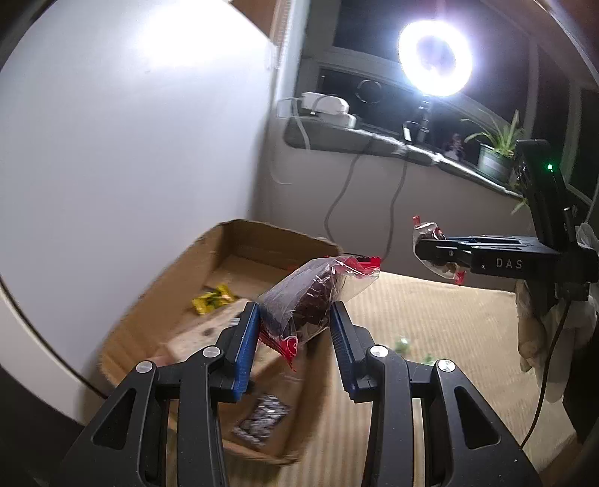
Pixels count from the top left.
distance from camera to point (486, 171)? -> about 56.2 cm
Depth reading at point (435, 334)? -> about 26.4 cm
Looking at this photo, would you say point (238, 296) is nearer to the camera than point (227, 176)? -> yep
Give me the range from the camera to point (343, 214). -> about 62.7 cm
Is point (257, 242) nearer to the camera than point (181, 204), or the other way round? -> point (181, 204)
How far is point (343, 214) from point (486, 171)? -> about 56.4 cm
